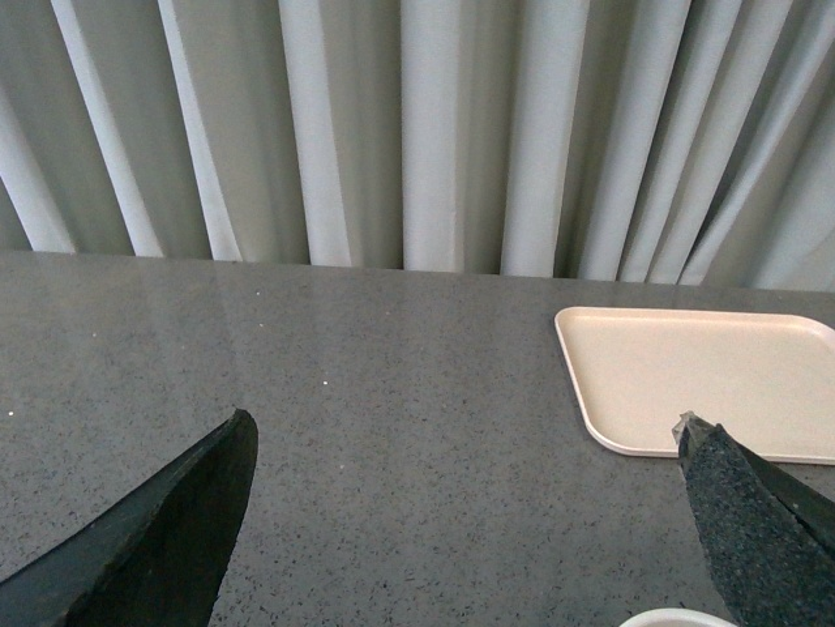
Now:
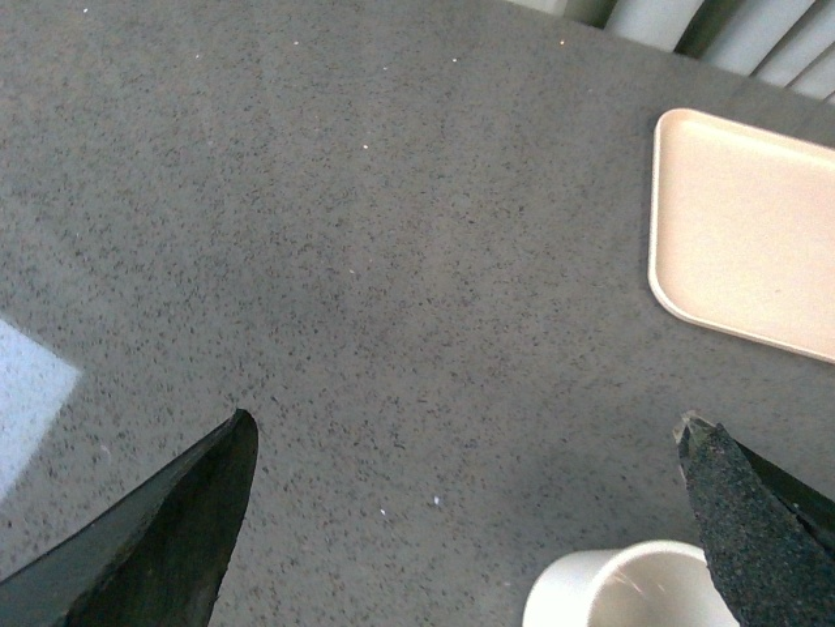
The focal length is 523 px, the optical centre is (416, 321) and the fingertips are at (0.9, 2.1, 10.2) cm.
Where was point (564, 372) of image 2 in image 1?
[539, 524]
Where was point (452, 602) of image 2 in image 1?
out of view
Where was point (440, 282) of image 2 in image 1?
[407, 471]
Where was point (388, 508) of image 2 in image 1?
out of view
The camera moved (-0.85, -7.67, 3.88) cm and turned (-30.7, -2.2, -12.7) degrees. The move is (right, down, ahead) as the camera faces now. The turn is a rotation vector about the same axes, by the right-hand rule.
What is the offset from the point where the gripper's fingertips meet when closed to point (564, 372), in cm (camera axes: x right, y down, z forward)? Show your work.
Same point in image 1: (539, 524)
Lens distortion: small
With the camera's turn undone = (539, 524) rotated by (30.7, 2.2, 12.7) degrees = (537, 259)
Shift in y = 259 − 372 = -113 px
Pixels from centre = 259 − 321 = -62 px
Depth = (focal length × move down − pixels from centre × move ahead) ÷ shift = (523 × (-7.67) − (-62) × 3.88) ÷ (-113) = (-4011.41 − (-240.56)) ÷ (-113) = -3770.85 ÷ (-113) = 33.4 cm
Right of the camera = (x − centre x) × depth ÷ focal length = (564 − 416) × 33.4 ÷ 523 = 9.5 cm
Down from the camera = (y − centre y) × depth ÷ focal length = (372 − 321) × 33.4 ÷ 523 = 3.3 cm
From the fingertips = (right, down, depth) − fingertips = (9.5, 3.3, 33.4) − (0.9, 2.1, 10.2) = (8.6, 1.2, 23.2) cm
Is that point where the fingertips would close? no
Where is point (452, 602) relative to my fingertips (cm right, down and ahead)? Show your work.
Same point in image 1: out of view, so can't triangulate
Depth by eye ≈ 27.6 cm
Right of the camera ≈ 1.9 cm
Down from the camera ≈ 15.0 cm
From the fingertips = (right, down, depth) − fingertips = (1.9, 15.0, 27.6) − (0.9, 2.1, 10.2) = (1.0, 12.9, 17.4) cm
Is that point where the fingertips would close? no
